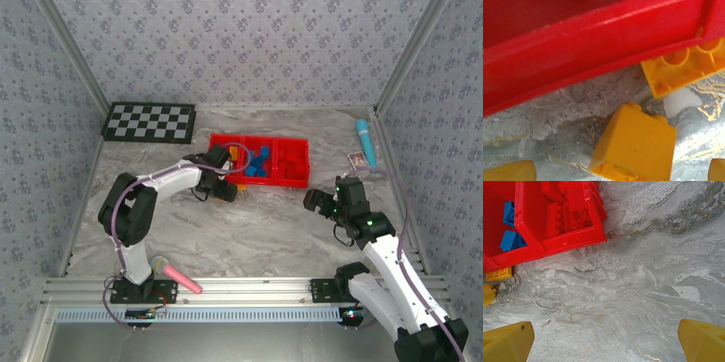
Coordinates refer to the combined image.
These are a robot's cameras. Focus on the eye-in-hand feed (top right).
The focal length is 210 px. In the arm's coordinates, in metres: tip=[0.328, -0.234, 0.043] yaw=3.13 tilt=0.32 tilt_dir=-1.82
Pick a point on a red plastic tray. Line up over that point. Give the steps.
Red plastic tray: at (578, 40)
Where the gripper would land: (621, 171)
Offset right in the image: about -0.015 m
Offset up in the image: about 0.055 m
Image right, in the arm's axes = (cos(yaw), sin(yaw)) = (cos(3.13), sin(3.13)) = (-1.000, 0.012)
Image up, in the arm's axes = (-sin(yaw), cos(yaw)) = (-0.012, -1.000)
Move = offset right * image right + offset up * image up = -0.015 * (-1.000, 0.012) + 0.055 * (-0.012, -1.000) = (0.014, -0.055) m
Target = tip + move = (0.328, -0.234) + (0.014, -0.055) = (0.342, -0.289) m
Length of the move = sqrt(0.014^2 + (-0.055)^2) = 0.057 m
Lined up already (within 0.02 m)? 0.057 >= 0.02, so no
